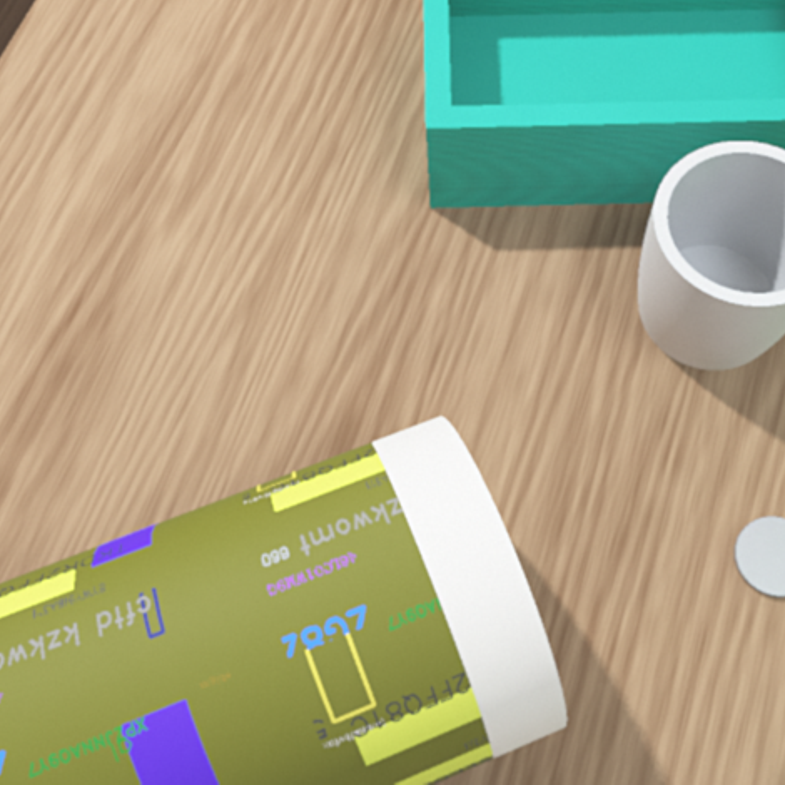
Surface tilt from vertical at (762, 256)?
9°
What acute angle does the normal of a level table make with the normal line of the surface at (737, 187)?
88°
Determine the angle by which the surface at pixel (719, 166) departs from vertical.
0°
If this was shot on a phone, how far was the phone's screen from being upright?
67°
